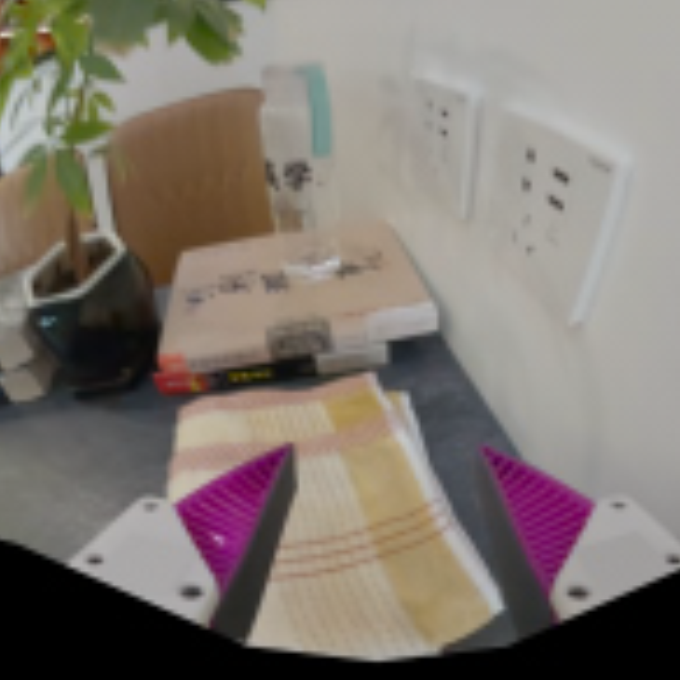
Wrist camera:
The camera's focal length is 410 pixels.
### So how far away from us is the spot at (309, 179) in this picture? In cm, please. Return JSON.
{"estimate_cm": 29.5}

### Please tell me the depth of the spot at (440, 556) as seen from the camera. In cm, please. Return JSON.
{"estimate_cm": 19.5}

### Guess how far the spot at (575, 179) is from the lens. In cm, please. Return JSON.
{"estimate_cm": 14.6}

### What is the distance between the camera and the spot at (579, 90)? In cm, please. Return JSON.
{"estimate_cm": 12.8}

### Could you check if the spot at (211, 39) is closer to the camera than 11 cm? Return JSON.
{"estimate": false}

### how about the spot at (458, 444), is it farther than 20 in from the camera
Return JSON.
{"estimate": false}

